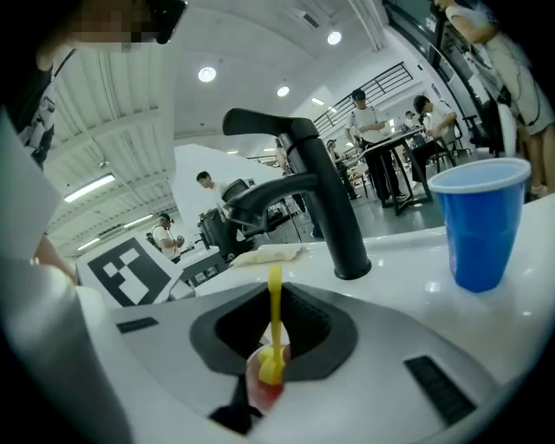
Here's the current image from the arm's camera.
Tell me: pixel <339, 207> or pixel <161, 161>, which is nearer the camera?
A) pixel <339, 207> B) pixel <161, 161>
A
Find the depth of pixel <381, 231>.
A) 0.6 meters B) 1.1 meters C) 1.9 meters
B
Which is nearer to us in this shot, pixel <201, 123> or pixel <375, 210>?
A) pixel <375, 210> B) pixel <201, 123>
A
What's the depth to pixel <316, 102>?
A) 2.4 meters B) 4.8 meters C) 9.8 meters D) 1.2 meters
B
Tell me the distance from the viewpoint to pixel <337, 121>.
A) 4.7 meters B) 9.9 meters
A
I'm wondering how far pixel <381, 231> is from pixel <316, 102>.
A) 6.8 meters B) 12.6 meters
A
